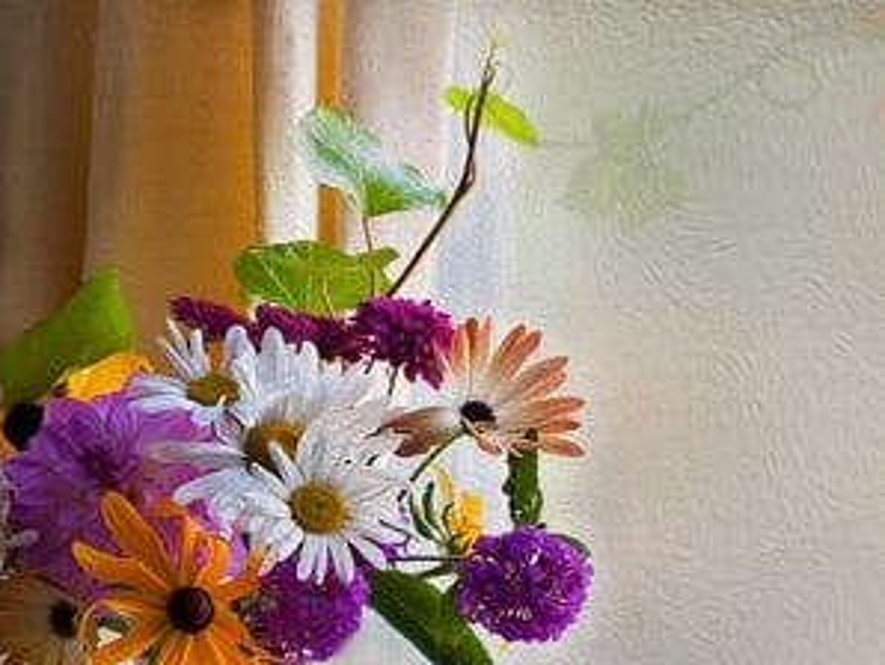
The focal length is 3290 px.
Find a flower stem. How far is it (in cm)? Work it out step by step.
Pixel: (467, 170)
Opposite edges: (396, 292), (494, 48)
Apparent span = sqrt((494 - 396)^2 + (292 - 48)^2) = 263 px
Real span: about 11.5 cm
Depth = focal length * real span / apparent span = 3290 * 11.5 / 263 = 143.9 cm
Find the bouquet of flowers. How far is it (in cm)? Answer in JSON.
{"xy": [221, 479], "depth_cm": 132.1}
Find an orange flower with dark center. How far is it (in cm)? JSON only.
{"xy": [170, 613], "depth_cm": 133.5}
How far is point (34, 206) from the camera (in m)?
1.751
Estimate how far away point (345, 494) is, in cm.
133.4
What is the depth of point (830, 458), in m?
1.512
